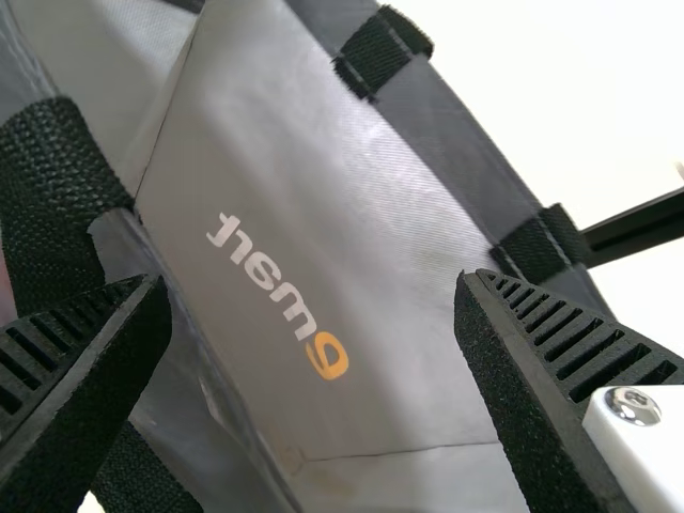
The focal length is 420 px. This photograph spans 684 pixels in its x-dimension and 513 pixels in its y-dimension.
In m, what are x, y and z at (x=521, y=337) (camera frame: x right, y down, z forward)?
(0.036, 0.017, 0.085)

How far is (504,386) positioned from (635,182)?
0.409 m

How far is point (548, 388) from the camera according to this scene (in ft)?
0.235

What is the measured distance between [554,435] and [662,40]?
415mm

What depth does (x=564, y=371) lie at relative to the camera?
76 mm

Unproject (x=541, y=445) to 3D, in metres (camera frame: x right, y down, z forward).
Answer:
(0.032, 0.031, 0.068)

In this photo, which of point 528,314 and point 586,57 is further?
point 586,57

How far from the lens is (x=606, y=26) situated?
0.363 m

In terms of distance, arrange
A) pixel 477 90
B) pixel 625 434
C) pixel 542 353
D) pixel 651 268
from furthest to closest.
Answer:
pixel 477 90, pixel 651 268, pixel 542 353, pixel 625 434

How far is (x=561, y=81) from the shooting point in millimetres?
407

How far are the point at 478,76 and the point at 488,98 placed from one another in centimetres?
2.7

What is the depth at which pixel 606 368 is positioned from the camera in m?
0.074

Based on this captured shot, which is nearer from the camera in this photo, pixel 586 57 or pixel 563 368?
pixel 563 368

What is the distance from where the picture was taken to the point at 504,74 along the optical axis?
44.4cm

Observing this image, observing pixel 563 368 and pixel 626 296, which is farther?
pixel 626 296

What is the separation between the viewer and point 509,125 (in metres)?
0.467

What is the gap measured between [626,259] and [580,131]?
0.139m

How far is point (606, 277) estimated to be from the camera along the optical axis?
1.487ft

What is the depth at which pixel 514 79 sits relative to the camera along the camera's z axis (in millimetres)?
440

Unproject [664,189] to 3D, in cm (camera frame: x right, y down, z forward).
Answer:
(29.3, -6.0, 37.8)

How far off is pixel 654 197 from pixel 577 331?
39.6cm

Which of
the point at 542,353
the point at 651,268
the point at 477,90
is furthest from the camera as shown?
the point at 477,90
